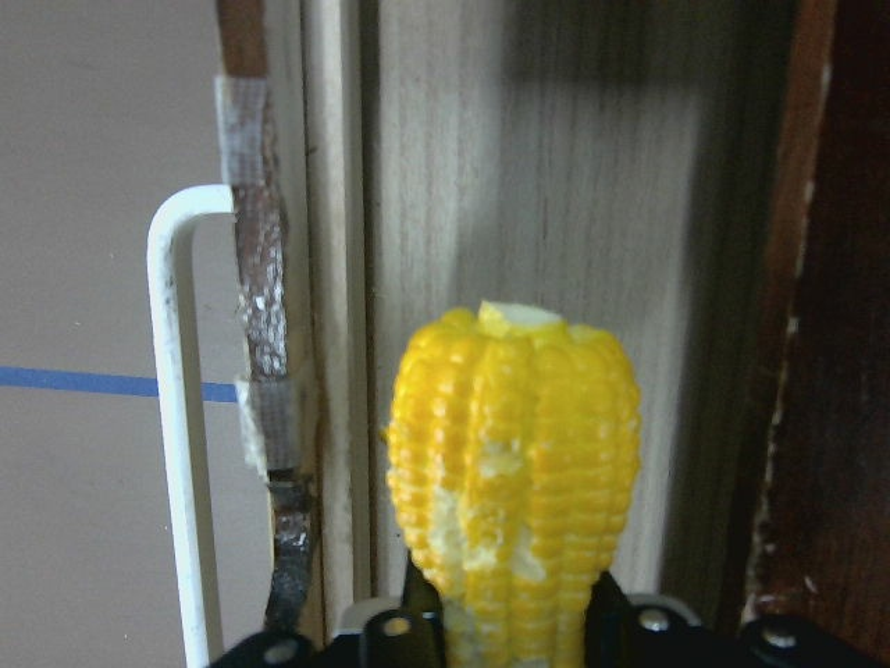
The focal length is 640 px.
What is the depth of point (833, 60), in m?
0.110
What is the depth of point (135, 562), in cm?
35.7
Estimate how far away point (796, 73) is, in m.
0.116
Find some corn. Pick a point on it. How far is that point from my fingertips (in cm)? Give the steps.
Where the fingertips would meet: pixel (498, 568), depth: about 16.0 cm
Corn: pixel (511, 434), depth: about 10.8 cm
Ahead = object depth - fingertip depth = 10.8 - 16.0 = -5.2 cm
Right of the fingertips: about -0.2 cm
Down from the fingertips: about -4.1 cm
Straight-line distance = sqrt(ahead^2 + right^2 + down^2) = sqrt((-5.2)^2 + (-0.2)^2 + (-4.1)^2) = 6.6 cm
